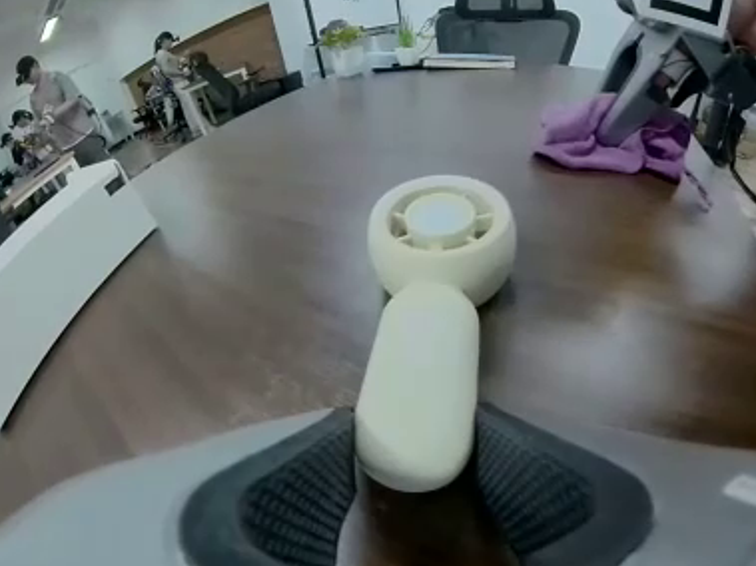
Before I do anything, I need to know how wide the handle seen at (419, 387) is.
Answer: Just about 0.038 meters.
